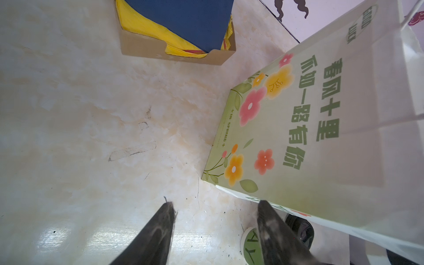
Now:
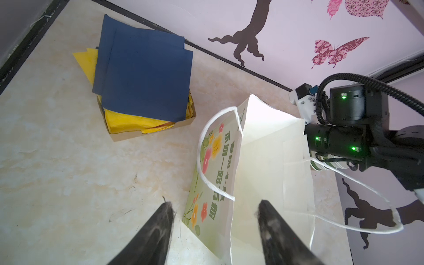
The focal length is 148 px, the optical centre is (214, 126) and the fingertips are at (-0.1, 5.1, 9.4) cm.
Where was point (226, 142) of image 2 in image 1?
[306, 71]
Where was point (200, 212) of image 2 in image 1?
[253, 163]
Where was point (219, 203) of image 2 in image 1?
[312, 145]
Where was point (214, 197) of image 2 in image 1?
[294, 140]
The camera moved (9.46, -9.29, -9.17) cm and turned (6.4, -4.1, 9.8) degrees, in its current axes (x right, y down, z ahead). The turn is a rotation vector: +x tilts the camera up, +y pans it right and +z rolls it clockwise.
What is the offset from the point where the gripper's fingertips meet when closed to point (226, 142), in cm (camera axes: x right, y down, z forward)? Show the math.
Same point in image 1: (306, 71)
Lens distortion: small
With the camera's turn undone = (306, 71) rotated by (-6.4, 4.1, -9.8) degrees = (308, 71)
Parallax in x = 308 − 226 = 82 px
Pixels from centre = 308 − 214 = 94 px
Depth = (focal length × move right − pixels from centre × move ahead) / parallax = (148 × 9.46 − 94 × (-9.17)) / 82 = (1400.08 − (-861.98)) / 82 = 2262.06 / 82 = 27.6 cm
Right of the camera ≈ 2.2 cm
Down from the camera ≈ 2.8 cm
Offset = (right, down, depth) − fingertips = (2.2, 2.8, 27.6) − (-0.1, 5.1, 9.4) = (2.3, -2.3, 18.2) cm
Is that point where the fingertips would close? no
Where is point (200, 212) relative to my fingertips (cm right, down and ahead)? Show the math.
Same point in image 1: (253, 163)
Lens distortion: small
With the camera's turn undone = (253, 163) rotated by (-6.4, 4.1, -9.8) degrees = (274, 174)
Parallax in x = 274 − 200 = 74 px
Pixels from centre = 274 − 214 = 60 px
Depth = (focal length × move right − pixels from centre × move ahead) / parallax = (148 × 9.46 − 60 × (-9.17)) / 74 = (1400.08 − (-550.2)) / 74 = 1950.28 / 74 = 26.4 cm
Right of the camera ≈ -2.5 cm
Down from the camera ≈ 14.3 cm
Offset = (right, down, depth) − fingertips = (-2.5, 14.3, 26.4) − (-0.1, 5.1, 9.4) = (-2.4, 9.2, 17.0) cm
Is that point where the fingertips would close? no
